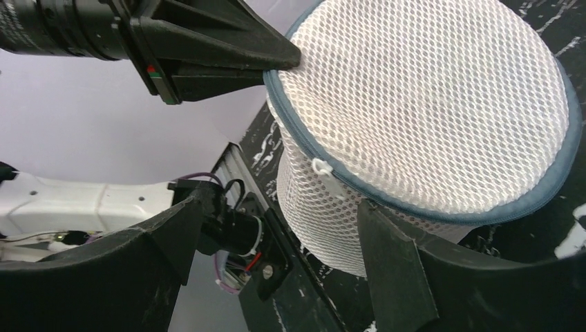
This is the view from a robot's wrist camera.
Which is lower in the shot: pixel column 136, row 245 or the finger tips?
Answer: Pixel column 136, row 245 is lower in the shot.
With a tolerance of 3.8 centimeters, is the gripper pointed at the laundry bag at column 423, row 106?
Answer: No.
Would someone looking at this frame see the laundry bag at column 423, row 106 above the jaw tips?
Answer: Yes.
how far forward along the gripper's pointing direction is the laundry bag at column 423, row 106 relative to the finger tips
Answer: 4.8 centimeters along the approach axis.
